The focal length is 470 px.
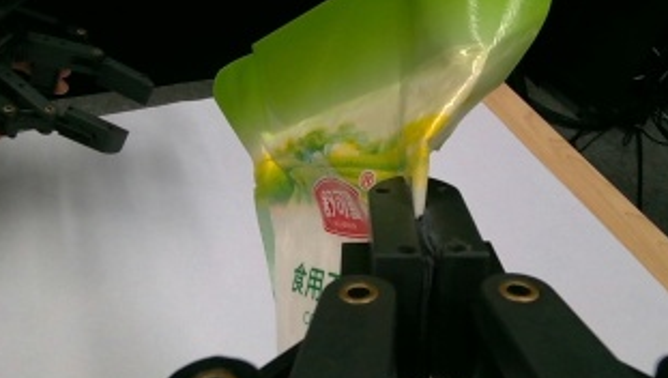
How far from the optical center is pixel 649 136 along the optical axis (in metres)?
1.651

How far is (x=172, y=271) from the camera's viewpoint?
38.0cm

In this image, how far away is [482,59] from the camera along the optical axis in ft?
0.306

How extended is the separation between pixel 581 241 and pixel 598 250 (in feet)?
0.055

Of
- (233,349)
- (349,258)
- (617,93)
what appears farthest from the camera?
(617,93)

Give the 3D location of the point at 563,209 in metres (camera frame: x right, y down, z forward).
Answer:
(0.230, 0.020, 0.449)

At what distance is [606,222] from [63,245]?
50.4 centimetres

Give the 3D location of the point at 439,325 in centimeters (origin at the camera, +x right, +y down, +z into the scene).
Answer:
(1.8, 2.3, 7.9)

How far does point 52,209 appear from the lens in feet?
1.347

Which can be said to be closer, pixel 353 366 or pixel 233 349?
pixel 353 366

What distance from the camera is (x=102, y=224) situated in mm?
404

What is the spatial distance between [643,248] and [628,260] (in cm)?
5.2

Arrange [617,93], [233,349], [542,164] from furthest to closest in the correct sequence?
[617,93] → [542,164] → [233,349]

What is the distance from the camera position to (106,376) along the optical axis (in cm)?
32.4

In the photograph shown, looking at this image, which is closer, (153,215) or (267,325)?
(267,325)

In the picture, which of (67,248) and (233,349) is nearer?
(233,349)

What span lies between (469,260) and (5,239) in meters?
0.420

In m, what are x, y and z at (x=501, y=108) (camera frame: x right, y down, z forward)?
(0.212, -0.102, 0.572)

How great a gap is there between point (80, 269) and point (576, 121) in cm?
162.5

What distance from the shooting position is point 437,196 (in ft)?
0.338

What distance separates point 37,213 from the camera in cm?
40.6

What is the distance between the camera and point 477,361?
0.244 ft

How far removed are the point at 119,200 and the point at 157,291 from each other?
0.330 ft
